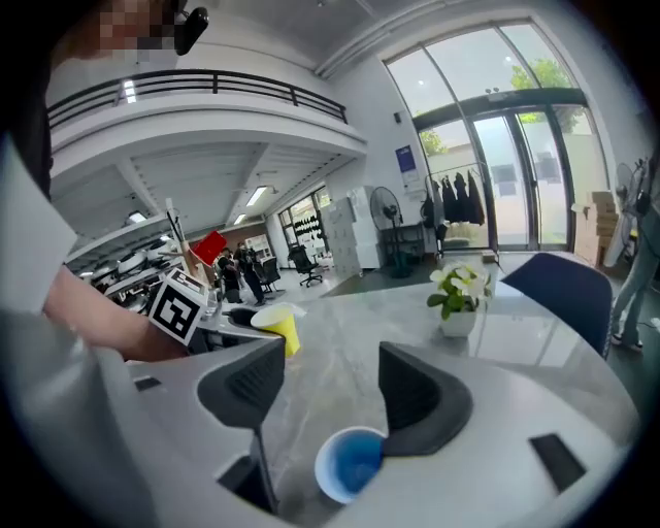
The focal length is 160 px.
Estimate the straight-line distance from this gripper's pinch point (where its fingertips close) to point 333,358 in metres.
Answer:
0.256

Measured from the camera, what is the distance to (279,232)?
5.028 m

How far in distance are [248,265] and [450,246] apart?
14.404 ft

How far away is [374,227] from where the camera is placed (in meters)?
2.877

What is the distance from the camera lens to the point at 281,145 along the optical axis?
219.0 centimetres

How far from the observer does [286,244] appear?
5104 millimetres

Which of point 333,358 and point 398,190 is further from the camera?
point 398,190

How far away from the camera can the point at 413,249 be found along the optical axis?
2685mm

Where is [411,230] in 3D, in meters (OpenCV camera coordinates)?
(1.451, -0.653, 2.646)

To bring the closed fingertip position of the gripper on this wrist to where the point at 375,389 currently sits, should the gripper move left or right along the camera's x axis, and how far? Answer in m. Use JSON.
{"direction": "right", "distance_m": 0.079}

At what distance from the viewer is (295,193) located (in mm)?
4480

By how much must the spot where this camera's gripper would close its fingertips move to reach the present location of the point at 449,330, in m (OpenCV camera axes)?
(0.232, 0.072, 0.141)

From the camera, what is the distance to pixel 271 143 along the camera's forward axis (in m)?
1.785

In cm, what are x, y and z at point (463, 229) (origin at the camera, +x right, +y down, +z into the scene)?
(249.2, -69.9, 242.1)

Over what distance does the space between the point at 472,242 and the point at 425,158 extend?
182.9cm

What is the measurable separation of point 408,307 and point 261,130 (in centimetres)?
225.1

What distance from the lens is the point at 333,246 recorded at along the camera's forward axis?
387.7 cm

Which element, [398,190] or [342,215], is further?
[342,215]

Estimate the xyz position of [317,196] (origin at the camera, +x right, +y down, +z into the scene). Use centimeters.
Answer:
(-48.0, -208.8, 441.9)

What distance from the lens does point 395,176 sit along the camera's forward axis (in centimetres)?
263.9

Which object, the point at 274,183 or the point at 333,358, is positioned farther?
the point at 274,183

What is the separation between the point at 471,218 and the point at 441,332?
8.397 feet

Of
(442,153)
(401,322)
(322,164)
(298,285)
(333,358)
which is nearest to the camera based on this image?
(333,358)

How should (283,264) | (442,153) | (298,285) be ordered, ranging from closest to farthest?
(442,153) → (298,285) → (283,264)

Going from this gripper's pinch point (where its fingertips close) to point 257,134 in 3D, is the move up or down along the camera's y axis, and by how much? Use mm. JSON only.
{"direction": "up", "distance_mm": 1639}

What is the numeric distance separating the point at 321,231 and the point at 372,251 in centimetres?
211.1

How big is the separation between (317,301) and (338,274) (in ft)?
11.548
